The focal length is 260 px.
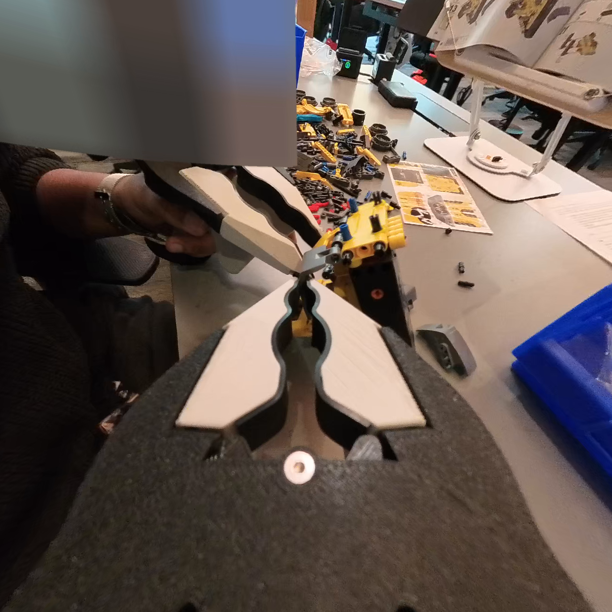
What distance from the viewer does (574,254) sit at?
346 mm

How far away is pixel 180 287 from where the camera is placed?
0.810ft

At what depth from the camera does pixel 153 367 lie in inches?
12.34

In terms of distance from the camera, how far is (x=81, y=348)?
26.0 cm

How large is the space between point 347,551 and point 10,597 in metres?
0.295

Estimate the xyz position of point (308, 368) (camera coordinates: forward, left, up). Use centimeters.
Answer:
(21.3, -0.2, -5.2)

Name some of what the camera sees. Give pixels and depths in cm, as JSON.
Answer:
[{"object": "booklet stand", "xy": [490, 165], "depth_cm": 46.6}, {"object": "instruction sheet", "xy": [437, 198], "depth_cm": 39.8}, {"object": "model", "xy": [367, 228], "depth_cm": 14.0}]

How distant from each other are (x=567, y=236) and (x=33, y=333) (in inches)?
24.89

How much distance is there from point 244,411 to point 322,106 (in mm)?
685

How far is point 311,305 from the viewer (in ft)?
0.412

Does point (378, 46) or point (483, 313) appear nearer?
point (483, 313)

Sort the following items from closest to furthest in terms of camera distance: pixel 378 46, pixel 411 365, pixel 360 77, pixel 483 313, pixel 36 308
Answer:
pixel 411 365, pixel 36 308, pixel 483 313, pixel 360 77, pixel 378 46

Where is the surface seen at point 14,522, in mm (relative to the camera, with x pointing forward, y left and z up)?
(178, 203, -150)

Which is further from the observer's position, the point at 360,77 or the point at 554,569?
the point at 360,77

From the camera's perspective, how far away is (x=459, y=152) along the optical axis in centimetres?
50.3

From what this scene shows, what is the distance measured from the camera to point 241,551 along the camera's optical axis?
0.042 m

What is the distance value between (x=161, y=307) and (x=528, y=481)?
0.432 m

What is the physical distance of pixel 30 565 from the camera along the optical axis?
0.184 m
